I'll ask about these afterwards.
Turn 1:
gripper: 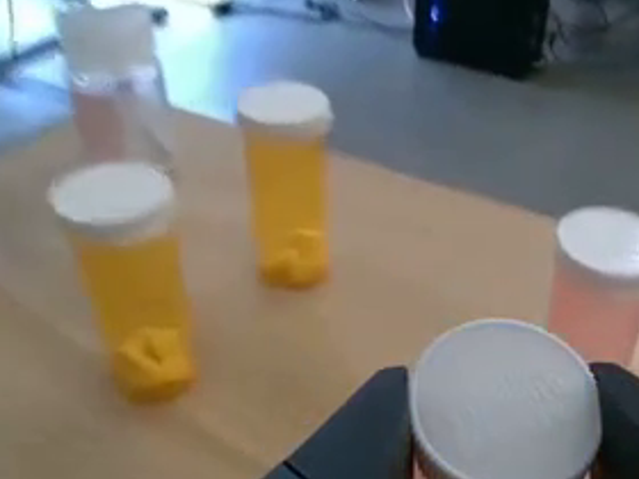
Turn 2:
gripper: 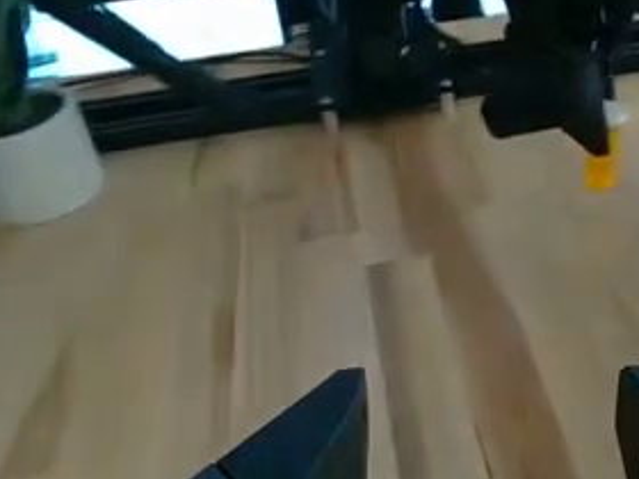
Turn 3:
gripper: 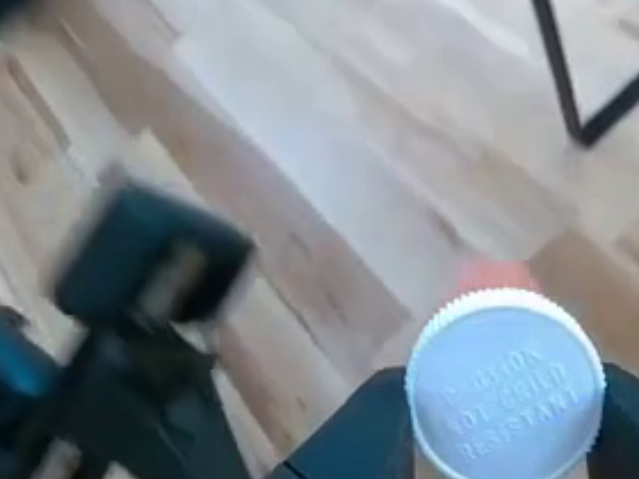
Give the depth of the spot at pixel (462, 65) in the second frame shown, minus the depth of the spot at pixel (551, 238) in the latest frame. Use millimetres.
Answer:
363 mm
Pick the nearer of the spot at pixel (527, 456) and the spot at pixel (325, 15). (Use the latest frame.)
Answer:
The spot at pixel (527, 456)
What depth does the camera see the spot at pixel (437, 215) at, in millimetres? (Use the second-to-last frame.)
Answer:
532 mm
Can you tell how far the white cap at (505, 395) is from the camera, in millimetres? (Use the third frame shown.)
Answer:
89 mm
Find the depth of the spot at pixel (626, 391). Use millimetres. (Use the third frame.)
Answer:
90 mm
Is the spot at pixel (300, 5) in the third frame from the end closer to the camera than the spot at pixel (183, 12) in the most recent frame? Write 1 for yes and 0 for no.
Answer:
0
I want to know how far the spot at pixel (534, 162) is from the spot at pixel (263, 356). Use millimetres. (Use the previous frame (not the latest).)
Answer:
266 mm
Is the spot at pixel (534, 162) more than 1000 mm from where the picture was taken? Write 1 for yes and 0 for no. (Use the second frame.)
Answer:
0
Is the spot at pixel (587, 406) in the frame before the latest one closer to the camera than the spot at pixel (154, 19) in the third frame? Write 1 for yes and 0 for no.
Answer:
1
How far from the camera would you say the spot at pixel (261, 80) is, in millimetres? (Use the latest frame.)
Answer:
455 mm
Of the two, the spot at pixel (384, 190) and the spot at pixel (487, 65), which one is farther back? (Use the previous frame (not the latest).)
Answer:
The spot at pixel (487, 65)
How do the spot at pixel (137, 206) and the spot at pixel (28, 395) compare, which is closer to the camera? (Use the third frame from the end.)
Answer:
The spot at pixel (137, 206)
